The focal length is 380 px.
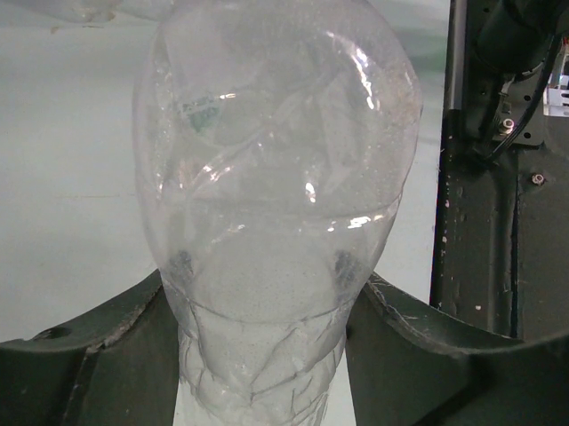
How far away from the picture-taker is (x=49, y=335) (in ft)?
0.231

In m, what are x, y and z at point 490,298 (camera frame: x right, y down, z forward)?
(0.169, 0.070, 0.316)

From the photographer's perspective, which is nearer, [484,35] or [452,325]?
[452,325]

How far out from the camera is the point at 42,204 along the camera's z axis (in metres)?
0.359

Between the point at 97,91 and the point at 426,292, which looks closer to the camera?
the point at 426,292

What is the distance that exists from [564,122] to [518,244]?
13.1cm

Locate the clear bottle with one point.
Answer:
(276, 169)

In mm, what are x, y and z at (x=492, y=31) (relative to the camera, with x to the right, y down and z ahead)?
(184, -162, 342)

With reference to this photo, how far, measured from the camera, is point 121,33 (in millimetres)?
420

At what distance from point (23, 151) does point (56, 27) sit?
0.158 m

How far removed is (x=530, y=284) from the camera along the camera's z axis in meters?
0.317

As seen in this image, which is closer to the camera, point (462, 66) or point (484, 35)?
point (484, 35)

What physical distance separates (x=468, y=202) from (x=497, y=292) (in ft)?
0.262

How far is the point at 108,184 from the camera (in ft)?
1.192

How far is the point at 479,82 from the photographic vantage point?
0.367 metres

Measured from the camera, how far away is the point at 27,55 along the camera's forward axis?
0.416 meters

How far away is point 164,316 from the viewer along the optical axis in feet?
0.316

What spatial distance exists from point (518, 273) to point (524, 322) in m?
0.039
